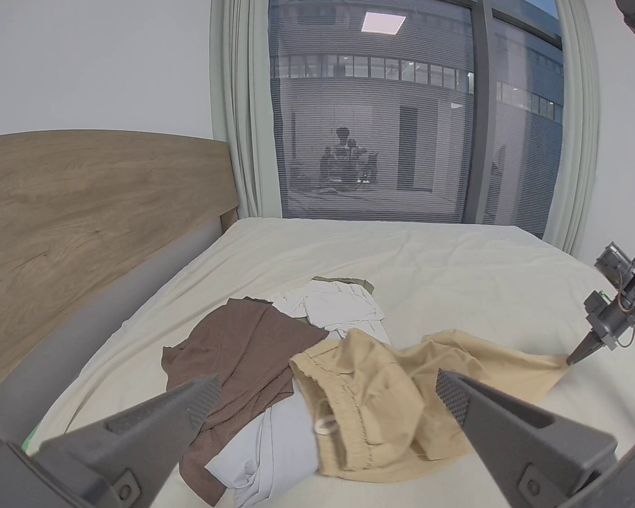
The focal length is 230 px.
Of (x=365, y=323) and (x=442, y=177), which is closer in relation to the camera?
(x=365, y=323)

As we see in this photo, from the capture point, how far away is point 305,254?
87.9 cm

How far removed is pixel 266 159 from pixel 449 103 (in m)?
1.231

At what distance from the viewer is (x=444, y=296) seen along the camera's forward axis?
61.2 cm

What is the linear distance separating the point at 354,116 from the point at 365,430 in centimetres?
153.8

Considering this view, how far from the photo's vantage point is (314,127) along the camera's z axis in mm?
1369

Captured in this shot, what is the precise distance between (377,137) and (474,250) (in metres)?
0.913

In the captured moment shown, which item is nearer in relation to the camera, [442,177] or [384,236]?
[384,236]

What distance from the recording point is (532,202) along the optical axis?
1.377m

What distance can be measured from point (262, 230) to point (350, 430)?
1.035 metres

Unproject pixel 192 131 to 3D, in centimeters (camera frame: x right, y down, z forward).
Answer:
(-60.5, -59.6, 98.5)

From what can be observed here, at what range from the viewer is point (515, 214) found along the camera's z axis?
1.424 meters

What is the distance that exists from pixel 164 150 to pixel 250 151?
23.44 inches

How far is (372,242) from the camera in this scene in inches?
39.62

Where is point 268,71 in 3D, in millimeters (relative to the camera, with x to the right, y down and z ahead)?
(-273, -996, 1073)

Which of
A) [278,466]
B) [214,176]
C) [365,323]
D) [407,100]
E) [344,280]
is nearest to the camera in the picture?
[278,466]

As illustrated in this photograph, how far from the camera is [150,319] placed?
0.499 metres

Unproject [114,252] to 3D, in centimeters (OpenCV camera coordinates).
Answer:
(-52.6, -0.7, 49.4)

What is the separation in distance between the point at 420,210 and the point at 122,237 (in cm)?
164.5

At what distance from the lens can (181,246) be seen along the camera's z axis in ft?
2.776

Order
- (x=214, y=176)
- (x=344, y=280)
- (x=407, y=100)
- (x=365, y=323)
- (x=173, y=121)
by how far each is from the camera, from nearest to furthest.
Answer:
(x=365, y=323)
(x=344, y=280)
(x=173, y=121)
(x=214, y=176)
(x=407, y=100)

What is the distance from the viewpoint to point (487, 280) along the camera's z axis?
2.237 ft

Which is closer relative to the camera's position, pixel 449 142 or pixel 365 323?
pixel 365 323
